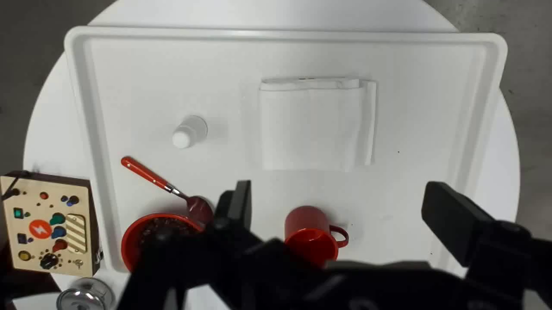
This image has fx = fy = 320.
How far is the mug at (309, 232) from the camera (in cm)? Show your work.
True span ~ 10.8 cm
Edges: (287, 216), (337, 254)
Span in the image = sqrt((337 - 287)**2 + (254 - 216)**2) = 63 px
Distance = focal length * true span / span in the image = 320 * 10.8 / 63 = 54.9 cm
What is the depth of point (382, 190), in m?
0.56
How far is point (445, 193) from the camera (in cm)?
14.2
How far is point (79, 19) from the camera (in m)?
1.19
